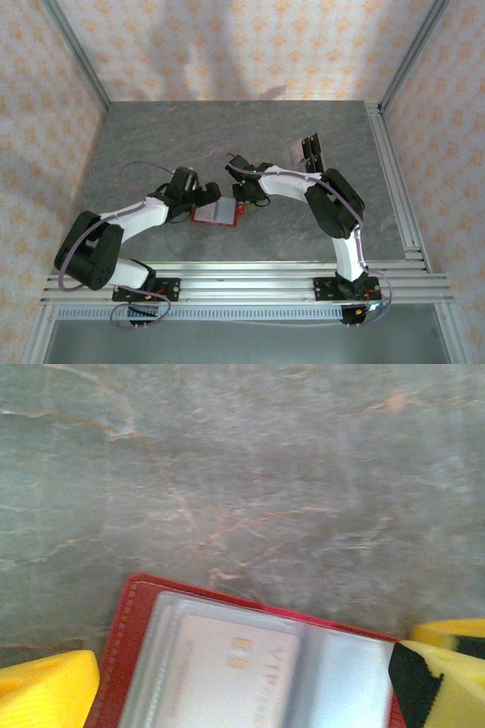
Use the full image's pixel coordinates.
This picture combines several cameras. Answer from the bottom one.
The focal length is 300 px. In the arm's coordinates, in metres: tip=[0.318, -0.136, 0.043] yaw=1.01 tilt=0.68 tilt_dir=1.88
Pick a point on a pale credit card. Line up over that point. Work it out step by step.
Pale credit card: at (235, 667)
Where the gripper would land: (214, 639)
Error right in the image ≈ 0.007 m
Error up in the image ≈ -0.012 m
Image right, in the arm's axes = (cos(yaw), sin(yaw)) = (cos(1.01), sin(1.01)) = (0.532, 0.847)
Image up, in the arm's axes = (-sin(yaw), cos(yaw)) = (-0.847, 0.532)
Move = error right · image right + error up · image up = 0.007 · (0.532, 0.847) + (-0.012) · (-0.847, 0.532) = (0.014, 0.000) m
New position = tip + move = (0.318, -0.136) + (0.014, 0.000) = (0.332, -0.136) m
Length of the move = √(0.014² + 0.000²) = 0.014 m
Lined up to begin with (within 0.02 m)? 0.014 < 0.02, so yes
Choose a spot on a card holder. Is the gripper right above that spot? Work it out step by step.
Card holder: at (137, 606)
Where the gripper would land: (214, 639)
Error right in the image ≈ -0.028 m
Error up in the image ≈ 0.013 m
Image right, in the arm's axes = (cos(yaw), sin(yaw)) = (cos(1.01), sin(1.01)) = (0.532, 0.847)
Image up, in the arm's axes = (-sin(yaw), cos(yaw)) = (-0.847, 0.532)
Move = error right · image right + error up · image up = -0.028 · (0.532, 0.847) + 0.013 · (-0.847, 0.532) = (-0.026, -0.017) m
New position = tip + move = (0.318, -0.136) + (-0.026, -0.017) = (0.292, -0.153) m
Length of the move = √((-0.026)² + (-0.017)²) = 0.031 m
Lined up (within 0.02 m)? 0.031 ≥ 0.02, so no
